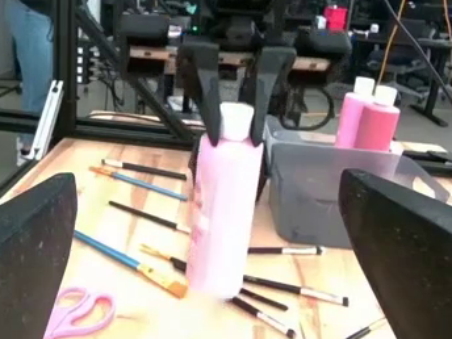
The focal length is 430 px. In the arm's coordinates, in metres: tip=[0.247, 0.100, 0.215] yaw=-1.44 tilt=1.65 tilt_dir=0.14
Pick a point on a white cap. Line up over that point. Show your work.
White cap: pixel (237, 112)
Where the gripper would land: below the picture
Gap right in the picture ≈ 0.031 m
Gap up in the picture ≈ 0.208 m
Picture right, in the arm's axes = (cos(yaw), sin(yaw)) = (cos(-1.44), sin(-1.44)) = (0.130, -0.991)
Picture up, in the arm's axes = (-sin(yaw), cos(yaw)) = (0.991, 0.130)
Move = gap right × picture right + gap up × picture up = 0.031 × (0.130, -0.991) + 0.208 × (0.991, 0.130) = (0.210, -0.004) m
Goal = tip + move = (0.247, 0.100) + (0.210, -0.004) = (0.457, 0.096) m
Distance to move = √(0.210² + (-0.004)²) = 0.210 m
Lined up already (within 0.02 m)? 0.210 ≥ 0.02, so no
